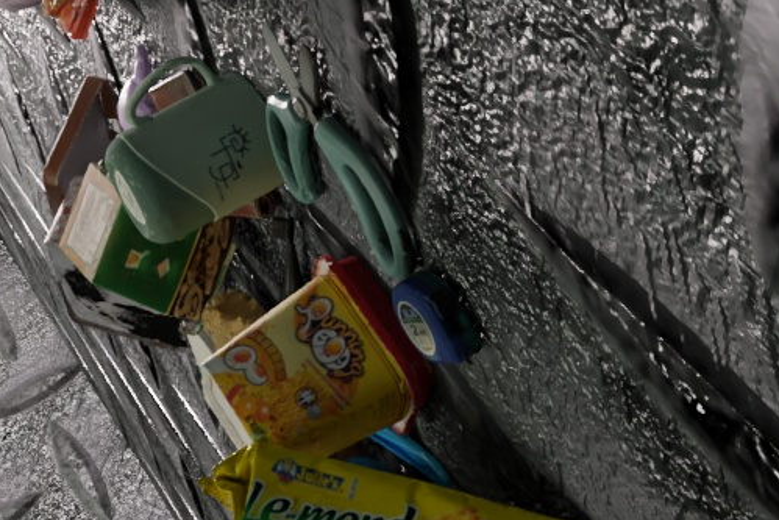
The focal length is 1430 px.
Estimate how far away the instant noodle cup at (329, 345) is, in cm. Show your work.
Edges: (214, 414), (395, 314)
True span across the line of sight ≈ 13.6 cm
Span in the image = √((395 − 214)² + (414 − 314)²) = 207 px
Depth = focal length × true span / span in the image = 1430 × 13.6 / 207 = 94.0 cm
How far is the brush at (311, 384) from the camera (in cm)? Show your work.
Edges: (201, 370), (432, 370)
True span across the line of sight ≈ 17.3 cm
Span in the image = 432 − 201 = 231 px
Depth = focal length × true span / span in the image = 1430 × 17.3 / 231 = 107.1 cm
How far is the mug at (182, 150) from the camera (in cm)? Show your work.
Edges: (111, 180), (267, 98)
True span across the line of sight ≈ 11.9 cm
Span in the image = √((267 − 111)² + (180 − 98)²) = 176 px
Depth = focal length × true span / span in the image = 1430 × 11.9 / 176 = 96.7 cm
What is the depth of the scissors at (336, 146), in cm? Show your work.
Edges: (267, 34), (411, 272)
True span across the line of sight ≈ 16.5 cm
Span in the image = √((411 − 267)² + (272 − 34)²) = 278 px
Depth = focal length × true span / span in the image = 1430 × 16.5 / 278 = 84.9 cm
